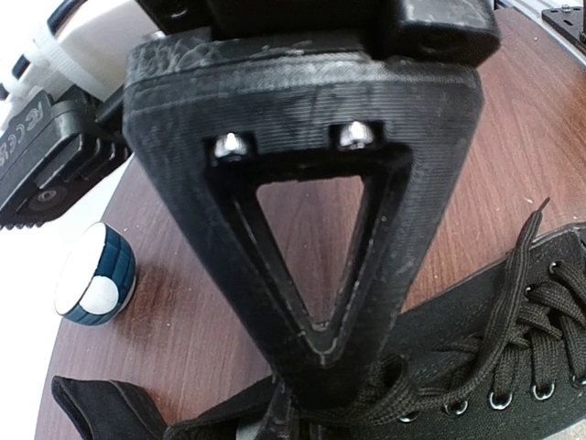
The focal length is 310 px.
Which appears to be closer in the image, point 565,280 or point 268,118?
point 268,118

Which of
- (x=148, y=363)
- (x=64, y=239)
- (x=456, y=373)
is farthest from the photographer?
(x=64, y=239)

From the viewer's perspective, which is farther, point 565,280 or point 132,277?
point 132,277

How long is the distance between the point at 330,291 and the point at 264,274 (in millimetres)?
137

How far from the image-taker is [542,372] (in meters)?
0.075

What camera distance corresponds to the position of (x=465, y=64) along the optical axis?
0.044 metres

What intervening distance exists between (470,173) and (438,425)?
16.3cm

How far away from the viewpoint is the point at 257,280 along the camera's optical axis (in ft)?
0.198

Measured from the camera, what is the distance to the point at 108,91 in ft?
0.242

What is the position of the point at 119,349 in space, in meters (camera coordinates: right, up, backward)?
(-0.186, -0.124, -0.263)

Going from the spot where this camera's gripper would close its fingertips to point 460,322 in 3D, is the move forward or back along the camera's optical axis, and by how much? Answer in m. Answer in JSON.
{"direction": "forward", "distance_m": 0.017}

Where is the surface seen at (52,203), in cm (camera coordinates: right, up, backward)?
(-8.5, 0.9, -8.2)

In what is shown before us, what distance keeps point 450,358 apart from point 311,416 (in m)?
0.051

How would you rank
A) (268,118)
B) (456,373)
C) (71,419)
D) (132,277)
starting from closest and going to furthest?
(268,118) < (456,373) < (71,419) < (132,277)

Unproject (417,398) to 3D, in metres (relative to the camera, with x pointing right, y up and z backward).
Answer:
(0.038, -0.055, -0.085)

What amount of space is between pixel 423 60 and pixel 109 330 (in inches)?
14.51

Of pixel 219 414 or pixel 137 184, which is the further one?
pixel 137 184

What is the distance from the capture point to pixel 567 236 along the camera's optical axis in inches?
4.21

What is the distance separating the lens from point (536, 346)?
8.2 cm

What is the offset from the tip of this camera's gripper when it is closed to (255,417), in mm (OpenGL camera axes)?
(-20, -26, -19)

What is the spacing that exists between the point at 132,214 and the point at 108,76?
15.09 inches

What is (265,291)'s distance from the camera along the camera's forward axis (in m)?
0.062

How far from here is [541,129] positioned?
0.566 ft

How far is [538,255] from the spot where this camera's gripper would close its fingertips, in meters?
0.115

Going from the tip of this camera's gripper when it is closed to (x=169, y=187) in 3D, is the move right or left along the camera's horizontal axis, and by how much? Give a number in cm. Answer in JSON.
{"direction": "left", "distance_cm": 2.4}

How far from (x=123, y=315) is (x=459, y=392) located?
1.058 feet

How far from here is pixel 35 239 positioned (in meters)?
0.382
